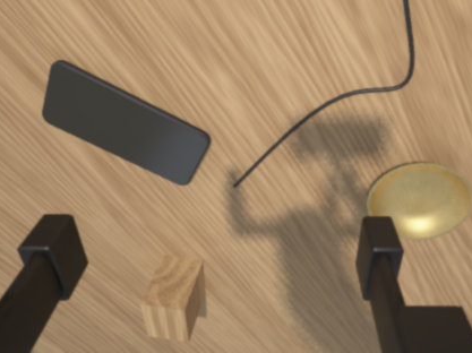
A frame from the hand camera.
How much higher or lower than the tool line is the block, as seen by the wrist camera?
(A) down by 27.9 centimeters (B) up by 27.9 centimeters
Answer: A
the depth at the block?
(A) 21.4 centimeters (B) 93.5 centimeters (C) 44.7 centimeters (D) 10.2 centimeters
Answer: C
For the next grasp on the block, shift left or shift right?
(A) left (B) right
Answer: A
